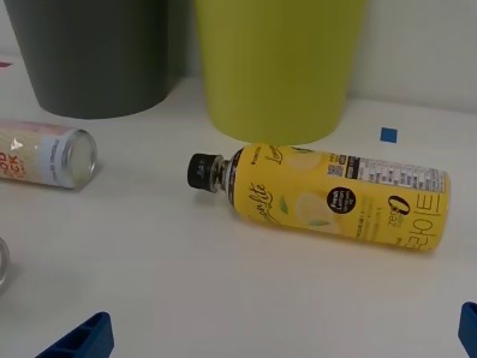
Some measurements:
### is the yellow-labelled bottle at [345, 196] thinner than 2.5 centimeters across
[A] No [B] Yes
[A]

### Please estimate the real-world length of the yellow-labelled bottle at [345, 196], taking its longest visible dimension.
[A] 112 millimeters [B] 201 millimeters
[B]

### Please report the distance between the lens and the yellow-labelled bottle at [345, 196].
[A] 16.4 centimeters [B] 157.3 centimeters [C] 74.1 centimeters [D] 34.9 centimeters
[D]

